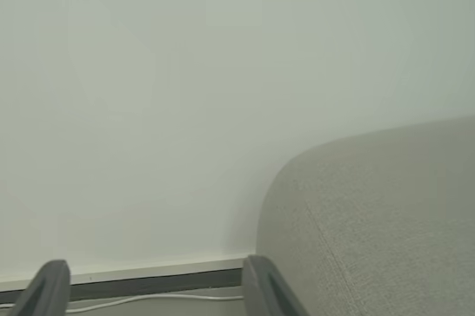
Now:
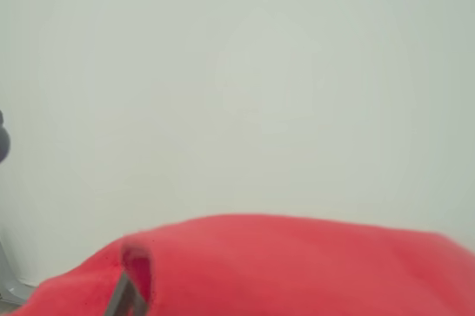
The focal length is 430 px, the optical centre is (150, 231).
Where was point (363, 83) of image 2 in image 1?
[81, 10]
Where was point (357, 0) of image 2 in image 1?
out of view
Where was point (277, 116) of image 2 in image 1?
[16, 55]
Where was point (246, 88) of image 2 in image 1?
out of view
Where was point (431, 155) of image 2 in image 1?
[157, 70]
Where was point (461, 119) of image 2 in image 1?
[169, 32]
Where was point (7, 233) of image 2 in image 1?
out of view
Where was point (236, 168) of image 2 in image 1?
out of view
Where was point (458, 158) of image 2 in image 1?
[177, 68]
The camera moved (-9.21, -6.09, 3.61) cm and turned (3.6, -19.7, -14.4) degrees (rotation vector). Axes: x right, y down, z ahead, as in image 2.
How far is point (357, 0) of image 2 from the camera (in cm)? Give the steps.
Match in image 1: out of view, so can't triangulate
Depth by eye ≈ 50.3 cm
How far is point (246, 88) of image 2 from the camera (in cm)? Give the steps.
Match in image 1: out of view, so can't triangulate
Depth by eye ≈ 61.0 cm
